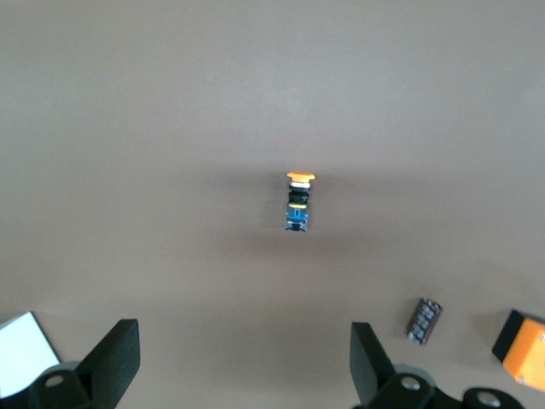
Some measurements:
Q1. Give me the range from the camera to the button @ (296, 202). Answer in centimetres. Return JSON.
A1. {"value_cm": 49.4}

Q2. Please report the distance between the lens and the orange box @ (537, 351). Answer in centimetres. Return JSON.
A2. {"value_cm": 47.7}

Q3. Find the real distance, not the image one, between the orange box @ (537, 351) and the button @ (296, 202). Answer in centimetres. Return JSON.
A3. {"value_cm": 37.5}

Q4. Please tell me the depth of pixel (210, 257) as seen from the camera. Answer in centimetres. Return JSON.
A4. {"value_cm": 55.5}

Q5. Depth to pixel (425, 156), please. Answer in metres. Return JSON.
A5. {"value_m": 0.498}

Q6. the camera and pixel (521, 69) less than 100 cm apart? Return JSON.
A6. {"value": true}

